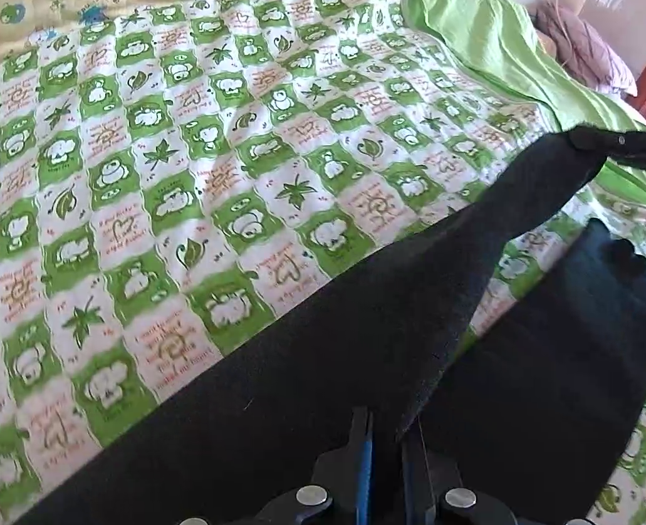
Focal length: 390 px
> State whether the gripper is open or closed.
The gripper's jaws are slightly open, with a narrow gap between them.
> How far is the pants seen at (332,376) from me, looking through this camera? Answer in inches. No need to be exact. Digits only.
6
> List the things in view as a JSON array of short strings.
["patterned bedding", "black garment", "plain green fabric", "purple fabric", "gripper"]
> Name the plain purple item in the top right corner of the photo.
A bunched-up piece of fabric
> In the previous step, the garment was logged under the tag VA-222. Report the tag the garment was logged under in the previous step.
The garment was logged under the tag VA-222.
